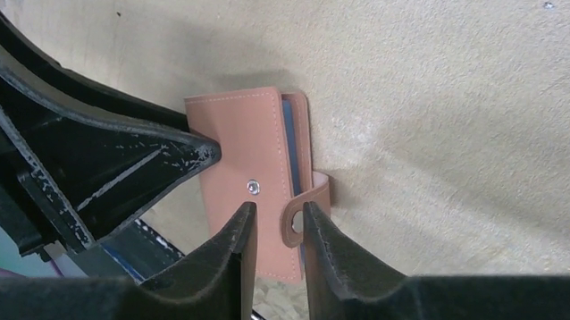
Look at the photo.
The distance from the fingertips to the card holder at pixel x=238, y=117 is 3 in.
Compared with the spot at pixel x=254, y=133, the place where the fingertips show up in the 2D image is lower.
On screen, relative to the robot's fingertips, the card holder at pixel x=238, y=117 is higher.
